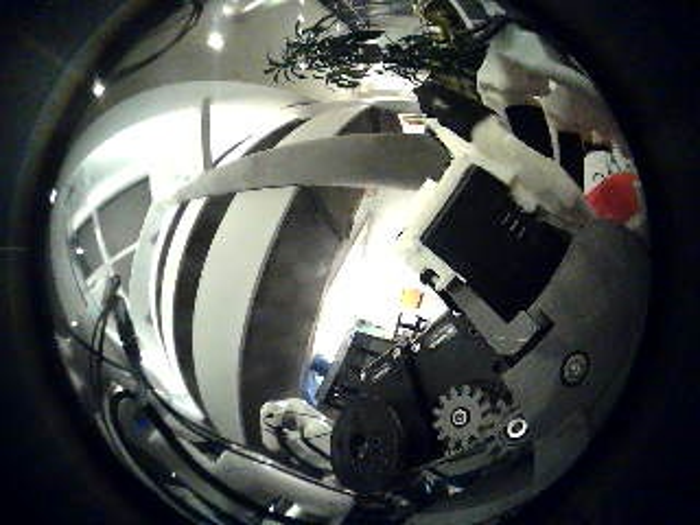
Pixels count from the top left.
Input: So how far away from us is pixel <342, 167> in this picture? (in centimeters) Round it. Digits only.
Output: 167
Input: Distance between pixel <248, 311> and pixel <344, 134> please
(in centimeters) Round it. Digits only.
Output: 315
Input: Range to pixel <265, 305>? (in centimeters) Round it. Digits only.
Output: 189
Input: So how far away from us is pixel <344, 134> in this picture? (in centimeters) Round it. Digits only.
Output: 256
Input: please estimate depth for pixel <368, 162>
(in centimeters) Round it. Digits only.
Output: 156
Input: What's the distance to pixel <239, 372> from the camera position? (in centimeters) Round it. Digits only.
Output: 157
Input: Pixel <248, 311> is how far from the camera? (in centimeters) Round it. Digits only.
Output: 166
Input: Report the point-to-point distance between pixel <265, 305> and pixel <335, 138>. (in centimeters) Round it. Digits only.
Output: 210
